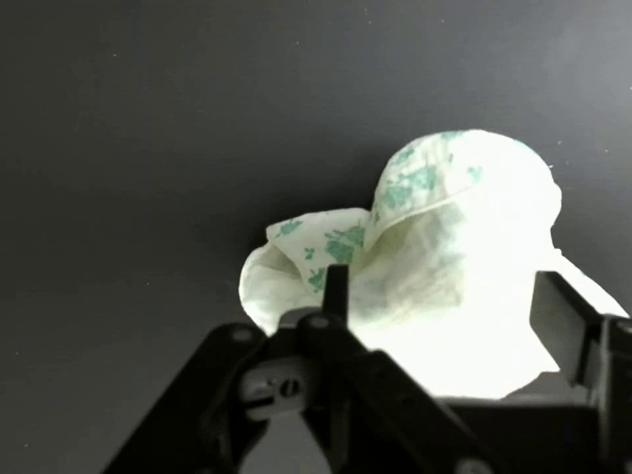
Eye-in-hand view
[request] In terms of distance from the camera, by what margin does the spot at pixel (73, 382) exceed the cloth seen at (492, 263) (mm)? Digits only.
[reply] 166
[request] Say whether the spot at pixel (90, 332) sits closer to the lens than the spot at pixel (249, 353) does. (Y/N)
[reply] N.
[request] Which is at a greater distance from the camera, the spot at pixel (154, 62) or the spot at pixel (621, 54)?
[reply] spot at pixel (154, 62)
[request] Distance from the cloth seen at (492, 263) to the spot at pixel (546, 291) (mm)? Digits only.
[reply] 24
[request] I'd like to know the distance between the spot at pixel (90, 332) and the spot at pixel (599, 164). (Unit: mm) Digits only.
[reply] 318
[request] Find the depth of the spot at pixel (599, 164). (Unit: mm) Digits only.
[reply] 240
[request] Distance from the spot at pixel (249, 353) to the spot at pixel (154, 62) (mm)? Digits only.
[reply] 205
